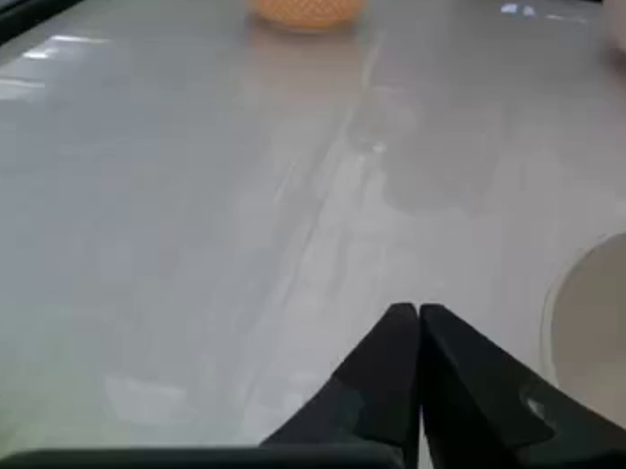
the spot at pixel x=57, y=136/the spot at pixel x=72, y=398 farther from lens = The spot at pixel x=57, y=136.
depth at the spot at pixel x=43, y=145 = 41.4 cm.
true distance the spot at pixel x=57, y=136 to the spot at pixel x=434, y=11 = 46.4 cm.
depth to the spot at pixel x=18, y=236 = 34.0 cm.
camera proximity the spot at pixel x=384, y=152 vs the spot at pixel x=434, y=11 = The spot at pixel x=384, y=152.
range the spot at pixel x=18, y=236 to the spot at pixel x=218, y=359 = 14.9 cm.
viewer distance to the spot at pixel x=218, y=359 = 27.5 cm.
